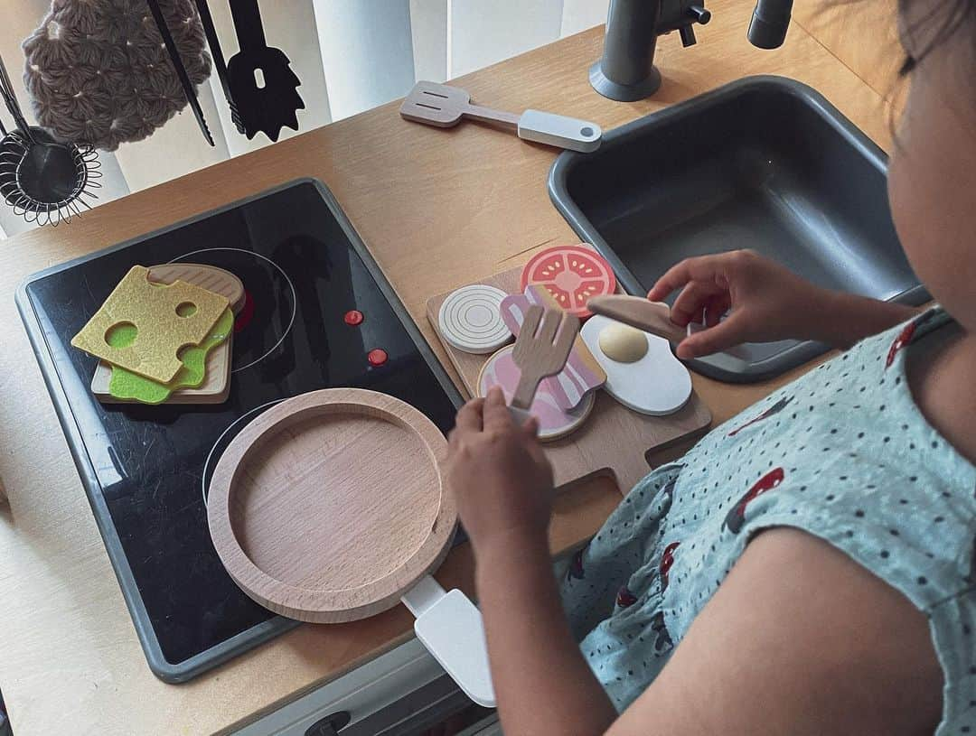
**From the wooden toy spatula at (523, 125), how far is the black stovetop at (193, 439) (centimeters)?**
approx 35.4 centimeters

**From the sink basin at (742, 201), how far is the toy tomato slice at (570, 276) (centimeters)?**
approx 24.5 centimeters

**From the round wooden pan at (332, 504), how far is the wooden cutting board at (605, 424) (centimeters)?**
approx 18.4 centimeters

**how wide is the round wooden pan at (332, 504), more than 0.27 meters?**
no

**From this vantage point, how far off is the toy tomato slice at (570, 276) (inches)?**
Its depth is about 37.5 inches.

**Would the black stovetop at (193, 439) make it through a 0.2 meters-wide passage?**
no

